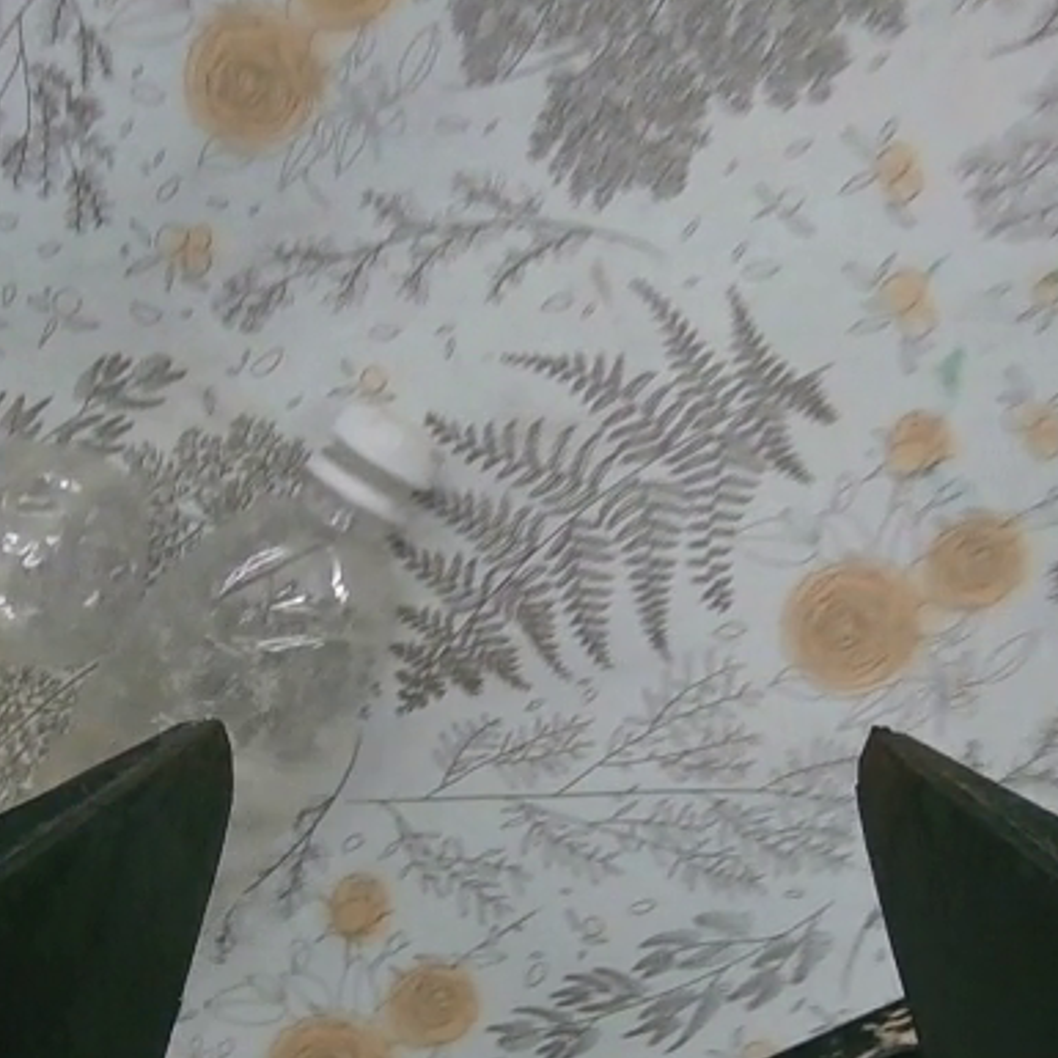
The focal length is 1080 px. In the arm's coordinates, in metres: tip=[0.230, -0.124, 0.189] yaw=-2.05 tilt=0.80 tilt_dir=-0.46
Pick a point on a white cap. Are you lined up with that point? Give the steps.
White cap: at (386, 441)
Where the gripper would land, going straight down: (563, 635)
Offset right in the image ≈ -0.045 m
Offset up in the image ≈ 0.053 m
Image right, in the arm's axes = (cos(yaw), sin(yaw)) = (cos(-2.05), sin(-2.05)) = (-0.461, -0.887)
Image up, in the arm's axes = (-sin(yaw), cos(yaw)) = (0.887, -0.461)
Move = offset right * image right + offset up * image up = -0.045 * (-0.461, -0.887) + 0.053 * (0.887, -0.461) = (0.068, 0.015) m
Target = tip + move = (0.230, -0.124) + (0.068, 0.015) = (0.298, -0.109) m
Distance to move = sqrt(0.068^2 + 0.015^2) = 0.070 m
Lined up (within 0.02 m)? 0.070 >= 0.02, so no
